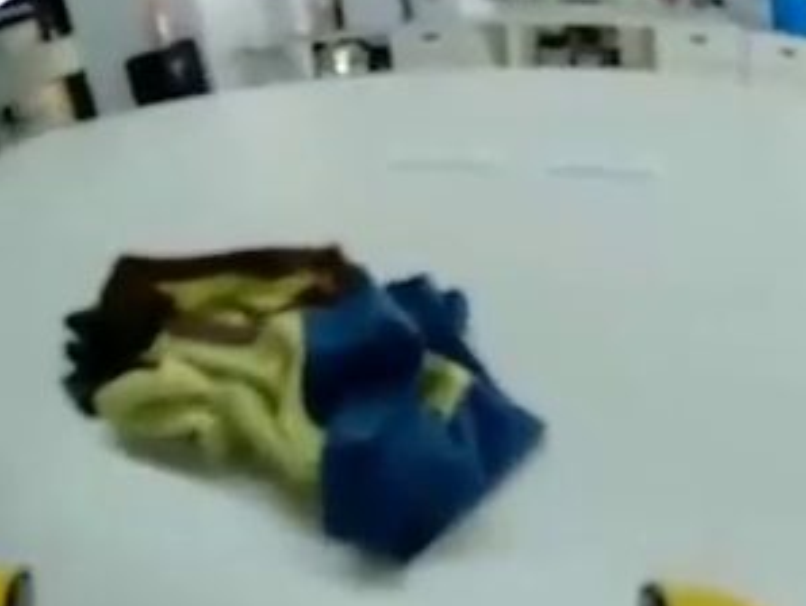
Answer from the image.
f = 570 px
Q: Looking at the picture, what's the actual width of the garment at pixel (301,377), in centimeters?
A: 11.6 centimeters
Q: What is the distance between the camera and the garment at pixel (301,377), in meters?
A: 0.253 meters
